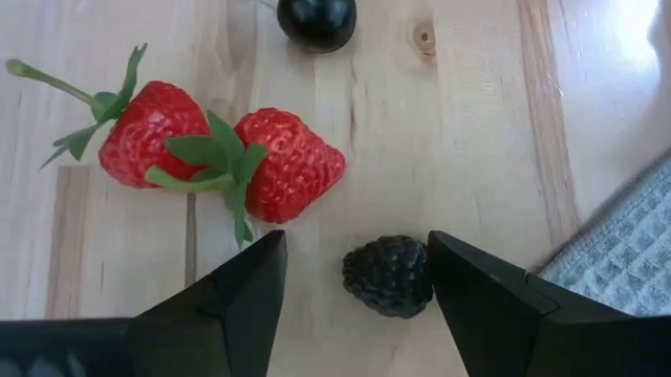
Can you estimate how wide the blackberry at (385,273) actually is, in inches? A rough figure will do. 1in
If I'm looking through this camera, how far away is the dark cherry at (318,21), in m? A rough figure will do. 0.11m
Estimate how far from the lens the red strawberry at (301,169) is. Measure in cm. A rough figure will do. 9cm
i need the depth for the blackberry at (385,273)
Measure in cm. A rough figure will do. 10cm
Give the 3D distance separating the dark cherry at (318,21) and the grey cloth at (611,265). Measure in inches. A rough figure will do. 5in
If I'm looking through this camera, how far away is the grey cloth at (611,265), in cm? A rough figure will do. 11cm
